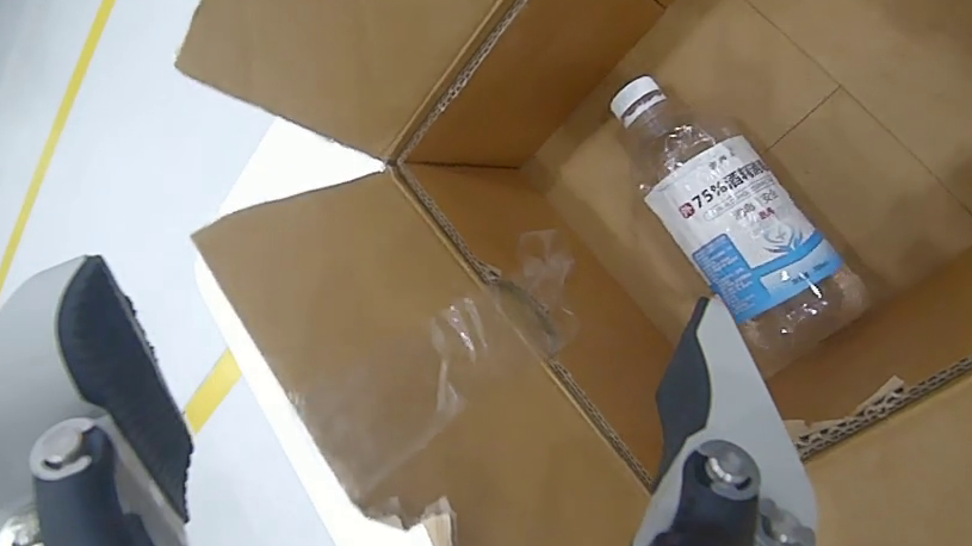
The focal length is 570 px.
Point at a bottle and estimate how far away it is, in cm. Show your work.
Pixel: (747, 231)
Endpoints: (637, 77), (822, 339)
Apparent size = √((822 - 637)² + (339 - 77)²) = 321 px
Real size ≈ 18.8 cm
Depth = focal length × real size / apparent size = 570 × 18.8 / 321 = 33.4 cm
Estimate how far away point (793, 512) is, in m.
0.08
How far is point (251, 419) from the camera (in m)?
1.58
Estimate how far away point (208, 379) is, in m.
1.70
